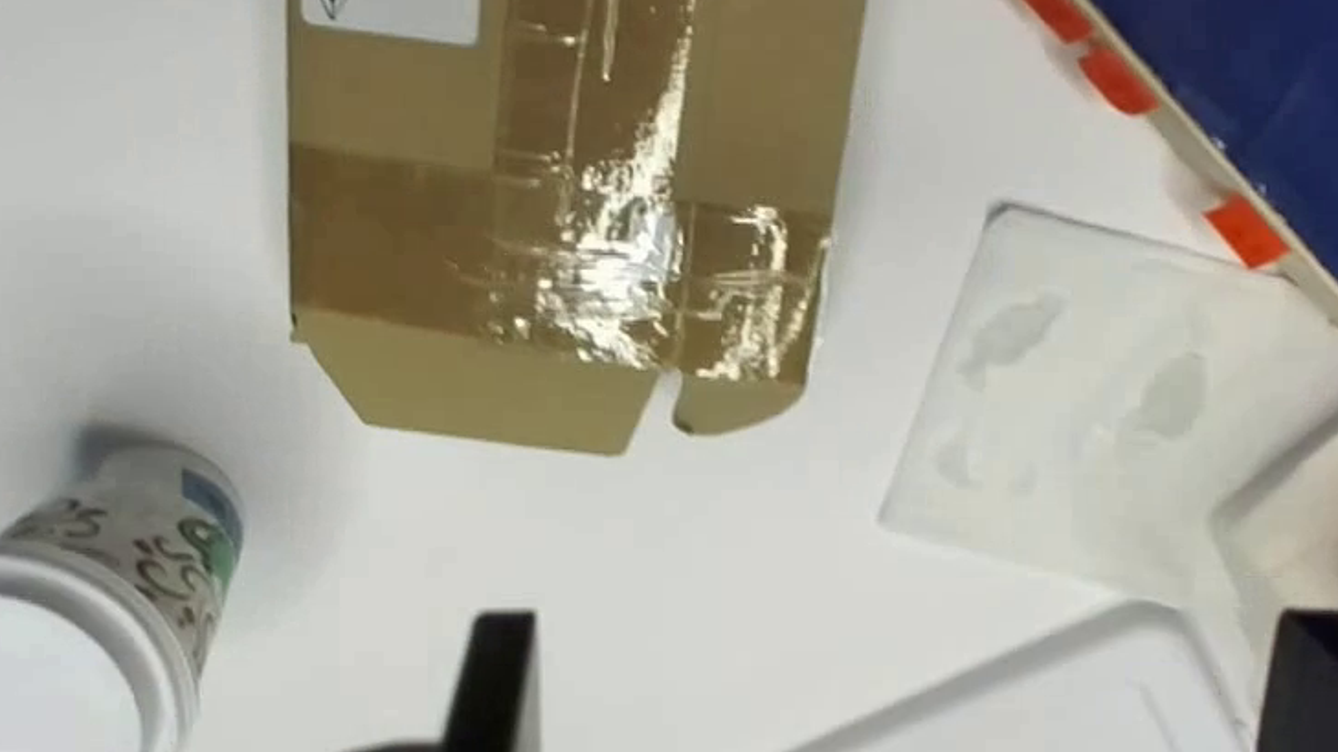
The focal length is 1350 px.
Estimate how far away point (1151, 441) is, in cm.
49.2
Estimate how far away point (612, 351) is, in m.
0.41
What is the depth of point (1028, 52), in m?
0.43
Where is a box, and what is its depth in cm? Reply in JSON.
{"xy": [579, 120], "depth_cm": 38.2}
